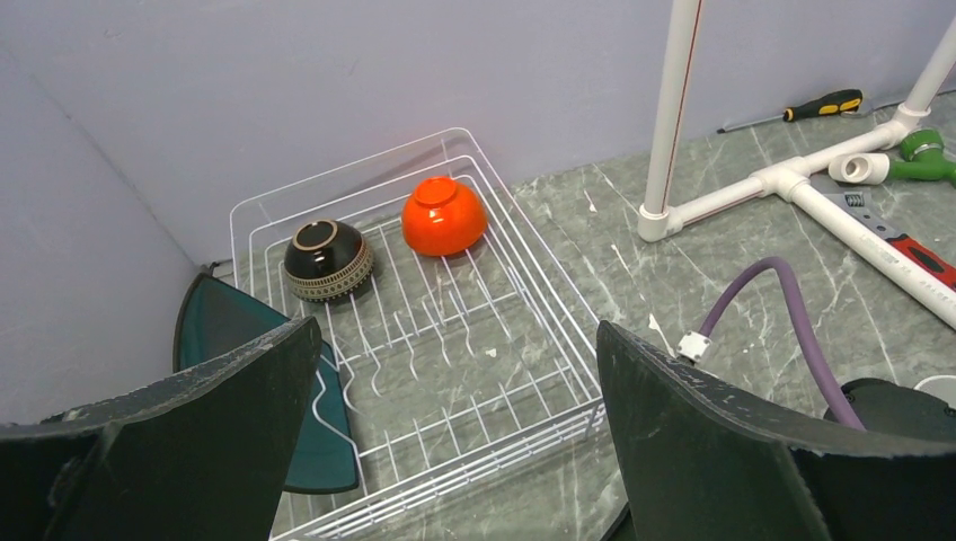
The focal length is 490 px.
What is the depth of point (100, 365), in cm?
49.2
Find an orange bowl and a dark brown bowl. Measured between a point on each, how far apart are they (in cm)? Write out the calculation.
Orange bowl: pixel (443, 214), depth ≈ 58.0 cm
Dark brown bowl: pixel (329, 258), depth ≈ 56.1 cm
Gap in the image plane ≈ 14.0 cm
Depth gap = 58.0 - 56.1 = 1.9 cm
Straight-line distance = sqrt(gap in the image plane^2 + depth gap^2) = sqrt(14.0^2 + 1.9^2) = 14.1 cm
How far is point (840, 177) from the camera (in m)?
0.589
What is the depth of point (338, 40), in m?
0.531
